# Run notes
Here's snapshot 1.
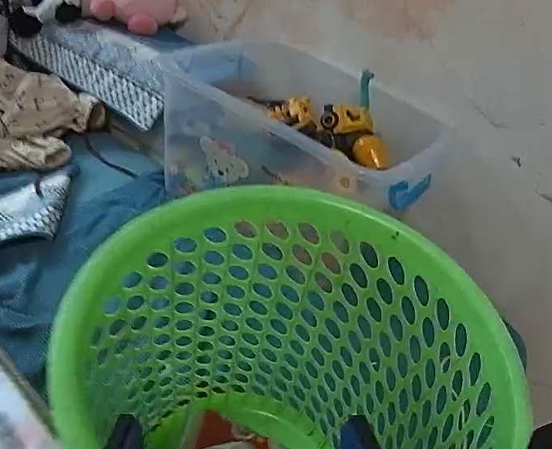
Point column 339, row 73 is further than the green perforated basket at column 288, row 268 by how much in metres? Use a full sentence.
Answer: Relative to the camera, point column 339, row 73 is deeper than the green perforated basket at column 288, row 268 by 0.532 meters.
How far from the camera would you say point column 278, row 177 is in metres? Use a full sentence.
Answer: Seen from the camera, point column 278, row 177 lies at a depth of 0.733 meters.
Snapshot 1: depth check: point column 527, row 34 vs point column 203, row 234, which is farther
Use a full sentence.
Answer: Of point column 527, row 34 and point column 203, row 234, the one with the larger depth is point column 527, row 34.
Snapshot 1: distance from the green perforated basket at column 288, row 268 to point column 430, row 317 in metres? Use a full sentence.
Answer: distance from the green perforated basket at column 288, row 268 to point column 430, row 317 is roughly 0.113 meters
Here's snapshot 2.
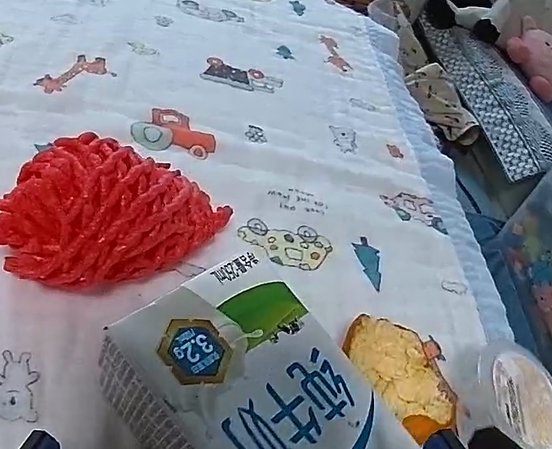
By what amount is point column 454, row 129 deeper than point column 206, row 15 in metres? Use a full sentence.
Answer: Point column 454, row 129 is more remote from the camera than point column 206, row 15 by 0.661 meters.
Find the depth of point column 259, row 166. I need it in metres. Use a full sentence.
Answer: Point column 259, row 166 lies at roughly 0.272 meters from the camera.
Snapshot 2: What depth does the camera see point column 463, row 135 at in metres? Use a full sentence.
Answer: The distance from the camera to point column 463, row 135 is 1.047 meters.
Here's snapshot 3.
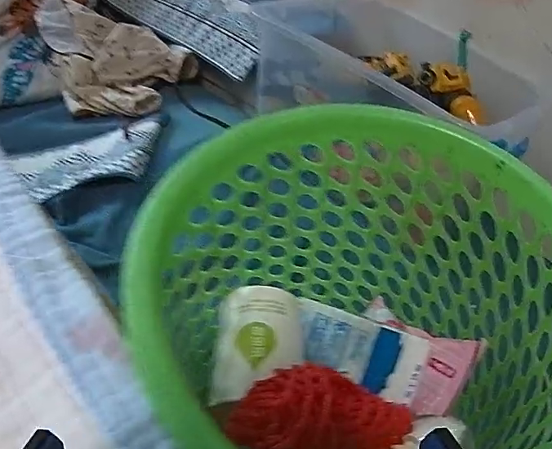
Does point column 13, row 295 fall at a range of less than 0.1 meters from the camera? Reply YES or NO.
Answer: NO
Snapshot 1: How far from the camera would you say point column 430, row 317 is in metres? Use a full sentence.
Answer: From the lens, point column 430, row 317 is about 0.342 meters away.
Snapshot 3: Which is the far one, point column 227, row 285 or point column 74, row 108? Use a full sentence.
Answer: Seen from the camera, of point column 227, row 285 and point column 74, row 108 the further one is point column 74, row 108.
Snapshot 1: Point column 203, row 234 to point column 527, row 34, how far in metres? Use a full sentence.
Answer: Point column 527, row 34 lies at a distance from point column 203, row 234 of about 0.666 meters.
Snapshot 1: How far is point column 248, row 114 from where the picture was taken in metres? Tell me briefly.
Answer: The depth at point column 248, row 114 is 0.687 meters.
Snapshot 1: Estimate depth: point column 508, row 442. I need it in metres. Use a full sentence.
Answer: Measured from the camera, point column 508, row 442 is 0.238 meters away.
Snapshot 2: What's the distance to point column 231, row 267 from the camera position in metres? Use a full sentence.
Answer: From where the picture was taken, point column 231, row 267 is about 0.168 meters away.
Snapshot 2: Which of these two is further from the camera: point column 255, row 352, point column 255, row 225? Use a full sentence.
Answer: Of point column 255, row 352 and point column 255, row 225, the one with the larger depth is point column 255, row 225.
